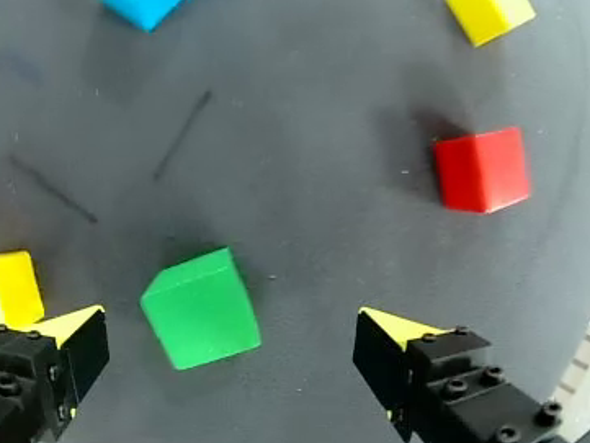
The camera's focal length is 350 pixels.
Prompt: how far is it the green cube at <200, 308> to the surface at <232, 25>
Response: About 0.107 m.

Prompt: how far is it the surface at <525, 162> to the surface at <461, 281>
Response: About 0.076 m.

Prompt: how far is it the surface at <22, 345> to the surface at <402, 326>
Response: About 0.098 m.

